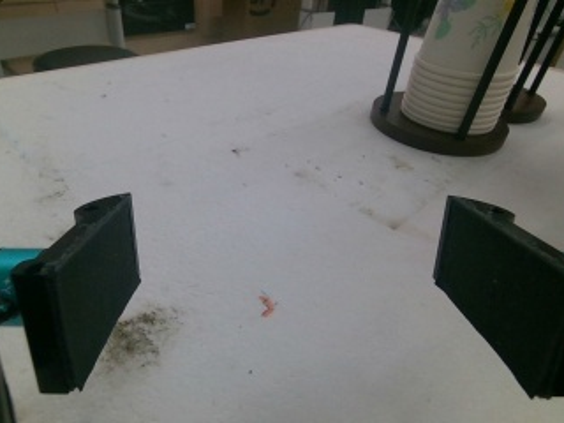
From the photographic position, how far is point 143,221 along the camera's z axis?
19.9 centimetres

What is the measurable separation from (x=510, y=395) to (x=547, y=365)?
9.5cm

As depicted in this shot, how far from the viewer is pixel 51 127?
0.28 meters

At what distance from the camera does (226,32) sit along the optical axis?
2.20 m

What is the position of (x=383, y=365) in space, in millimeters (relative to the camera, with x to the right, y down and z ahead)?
(37, 57, 145)

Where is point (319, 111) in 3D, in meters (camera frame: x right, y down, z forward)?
(0.033, -0.090, 0.351)

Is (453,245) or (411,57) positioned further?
(411,57)

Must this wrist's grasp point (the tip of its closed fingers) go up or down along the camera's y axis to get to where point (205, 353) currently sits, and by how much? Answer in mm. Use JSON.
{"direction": "down", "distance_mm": 45}

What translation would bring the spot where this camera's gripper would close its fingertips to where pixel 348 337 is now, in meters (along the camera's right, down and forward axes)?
(0.025, 0.042, 0.040)

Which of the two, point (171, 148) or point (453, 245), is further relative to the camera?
point (171, 148)

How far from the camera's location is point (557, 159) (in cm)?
31.5

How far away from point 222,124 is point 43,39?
1588 mm

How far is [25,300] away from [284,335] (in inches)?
4.26

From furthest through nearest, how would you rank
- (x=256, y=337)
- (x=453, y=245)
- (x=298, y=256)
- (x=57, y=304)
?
1. (x=298, y=256)
2. (x=256, y=337)
3. (x=453, y=245)
4. (x=57, y=304)

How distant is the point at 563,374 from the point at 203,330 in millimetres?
114

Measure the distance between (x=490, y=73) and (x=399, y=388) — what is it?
0.22m

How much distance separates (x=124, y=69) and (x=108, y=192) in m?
0.24

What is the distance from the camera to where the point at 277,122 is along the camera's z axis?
32.2cm

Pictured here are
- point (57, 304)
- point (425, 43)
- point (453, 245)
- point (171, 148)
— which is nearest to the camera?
point (57, 304)

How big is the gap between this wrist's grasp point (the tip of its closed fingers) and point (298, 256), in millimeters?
77

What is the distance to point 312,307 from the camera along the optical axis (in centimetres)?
16.4

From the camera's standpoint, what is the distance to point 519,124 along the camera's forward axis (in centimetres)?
36.9

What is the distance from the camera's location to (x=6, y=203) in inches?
7.83

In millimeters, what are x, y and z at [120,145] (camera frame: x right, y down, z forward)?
(-115, -47, 265)

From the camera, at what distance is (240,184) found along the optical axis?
0.782 ft

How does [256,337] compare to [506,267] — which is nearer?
[506,267]

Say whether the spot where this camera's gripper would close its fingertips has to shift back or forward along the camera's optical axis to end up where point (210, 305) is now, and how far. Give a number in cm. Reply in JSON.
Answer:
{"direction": "forward", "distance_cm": 4.4}
